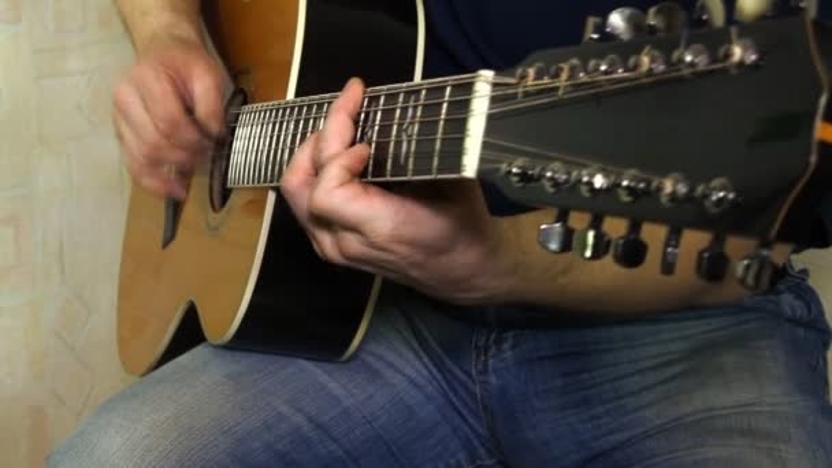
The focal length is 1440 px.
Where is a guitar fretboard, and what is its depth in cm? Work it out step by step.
Pixel: (381, 123)
Endpoints: (233, 145), (485, 118)
Span in the image = sqrt((485 - 233)^2 + (145 - 118)^2) = 253 px
Real span: about 13.2 cm
Distance = focal length * real span / span in the image = 1440 * 13.2 / 253 = 75.1 cm
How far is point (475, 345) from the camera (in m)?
0.93
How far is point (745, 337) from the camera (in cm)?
87.0
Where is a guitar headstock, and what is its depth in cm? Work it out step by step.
Pixel: (668, 137)
Endpoints: (482, 148), (821, 123)
Span in the image = sqrt((821 - 482)^2 + (148 - 123)^2) = 340 px
Real span: about 14.9 cm
Distance = focal length * real span / span in the image = 1440 * 14.9 / 340 = 63.1 cm
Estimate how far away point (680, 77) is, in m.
0.63
